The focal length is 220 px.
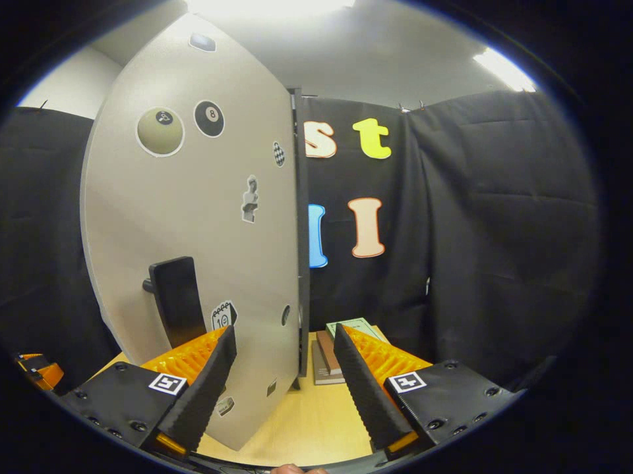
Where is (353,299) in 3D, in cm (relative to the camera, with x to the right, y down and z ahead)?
(17.7, 31.8, 91.9)

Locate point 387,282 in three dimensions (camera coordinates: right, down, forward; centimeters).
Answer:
(34.2, 23.7, 94.6)

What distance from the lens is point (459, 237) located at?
72.2 cm

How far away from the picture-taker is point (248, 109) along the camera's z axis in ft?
0.726

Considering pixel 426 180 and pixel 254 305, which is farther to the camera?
pixel 426 180

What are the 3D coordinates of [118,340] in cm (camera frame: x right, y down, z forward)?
(-13.1, 8.2, 7.7)

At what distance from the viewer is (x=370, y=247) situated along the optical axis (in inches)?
36.62

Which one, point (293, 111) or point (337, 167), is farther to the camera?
point (337, 167)

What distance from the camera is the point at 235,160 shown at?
20.6 cm

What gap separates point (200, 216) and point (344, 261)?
2.574ft

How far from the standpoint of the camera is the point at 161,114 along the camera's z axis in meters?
0.106

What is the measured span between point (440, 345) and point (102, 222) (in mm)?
1059

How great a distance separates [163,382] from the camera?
0.166 feet

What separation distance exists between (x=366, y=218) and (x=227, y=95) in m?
0.819

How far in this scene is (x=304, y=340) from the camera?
42.4 centimetres

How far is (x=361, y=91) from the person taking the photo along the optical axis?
95.1cm

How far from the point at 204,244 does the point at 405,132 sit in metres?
1.185

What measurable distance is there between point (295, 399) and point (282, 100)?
85.9 centimetres

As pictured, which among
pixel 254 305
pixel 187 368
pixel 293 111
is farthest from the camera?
pixel 293 111

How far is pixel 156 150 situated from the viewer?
111 mm

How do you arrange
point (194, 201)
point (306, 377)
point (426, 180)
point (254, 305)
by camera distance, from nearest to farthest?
point (194, 201), point (254, 305), point (306, 377), point (426, 180)

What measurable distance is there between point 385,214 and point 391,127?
561 mm
